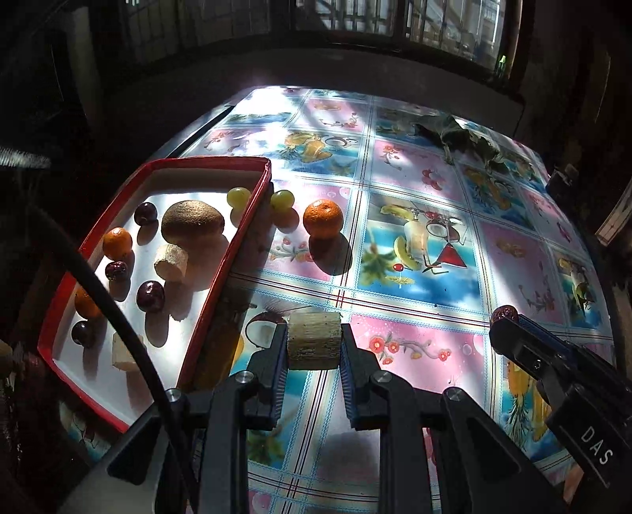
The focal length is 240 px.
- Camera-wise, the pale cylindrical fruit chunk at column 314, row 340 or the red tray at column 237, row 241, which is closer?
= pale cylindrical fruit chunk
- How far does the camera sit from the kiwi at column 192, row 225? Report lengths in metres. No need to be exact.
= 0.19
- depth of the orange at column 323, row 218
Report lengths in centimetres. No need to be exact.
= 20
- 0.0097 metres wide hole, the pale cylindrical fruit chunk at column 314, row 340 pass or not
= No.
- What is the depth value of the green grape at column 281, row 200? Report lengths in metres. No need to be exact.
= 0.23
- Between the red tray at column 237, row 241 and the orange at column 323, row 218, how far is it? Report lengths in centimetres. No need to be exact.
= 7
